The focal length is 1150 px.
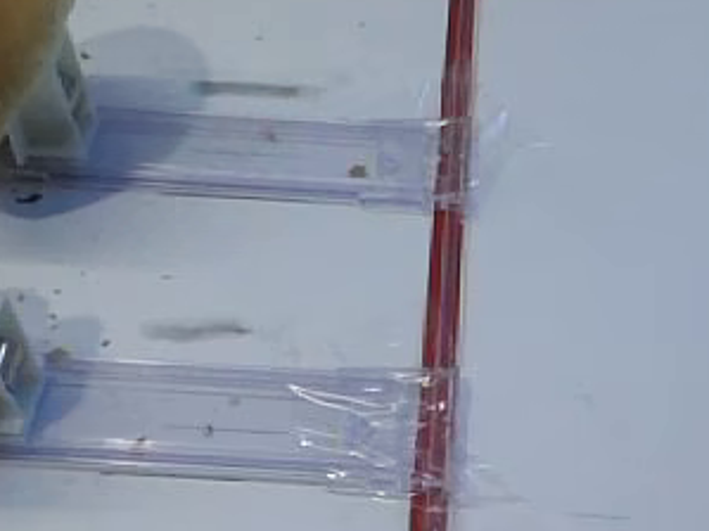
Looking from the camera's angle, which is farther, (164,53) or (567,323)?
(164,53)

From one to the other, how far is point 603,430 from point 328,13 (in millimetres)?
211

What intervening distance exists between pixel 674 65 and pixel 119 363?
0.23m

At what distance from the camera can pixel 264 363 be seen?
1.156 ft

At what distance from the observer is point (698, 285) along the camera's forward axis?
36.9 cm

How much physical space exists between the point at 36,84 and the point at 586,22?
0.711 feet

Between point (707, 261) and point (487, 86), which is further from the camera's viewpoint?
point (487, 86)

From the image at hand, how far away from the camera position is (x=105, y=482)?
12.87 inches

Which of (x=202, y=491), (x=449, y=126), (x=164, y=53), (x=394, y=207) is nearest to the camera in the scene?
(x=202, y=491)

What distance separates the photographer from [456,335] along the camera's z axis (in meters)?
0.36

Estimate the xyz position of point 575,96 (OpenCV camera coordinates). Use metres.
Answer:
(0.081, -0.062, 0.429)

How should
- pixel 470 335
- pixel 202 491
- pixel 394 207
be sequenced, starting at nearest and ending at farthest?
pixel 202 491 → pixel 470 335 → pixel 394 207

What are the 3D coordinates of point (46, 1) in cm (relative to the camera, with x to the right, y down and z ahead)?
(-8.6, -7.4, 33.8)

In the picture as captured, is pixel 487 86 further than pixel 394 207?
Yes

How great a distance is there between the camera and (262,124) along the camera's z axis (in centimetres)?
42.1

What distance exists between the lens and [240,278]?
0.38m

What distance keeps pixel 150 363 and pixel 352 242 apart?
0.255ft

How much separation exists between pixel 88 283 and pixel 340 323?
0.08 metres

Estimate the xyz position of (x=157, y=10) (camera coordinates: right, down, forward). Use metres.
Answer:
(-0.076, -0.098, 0.463)

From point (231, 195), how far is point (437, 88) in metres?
0.09

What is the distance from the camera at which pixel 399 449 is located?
0.33 metres

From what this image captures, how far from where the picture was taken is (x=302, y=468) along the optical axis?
32.8cm

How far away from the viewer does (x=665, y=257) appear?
1.236ft
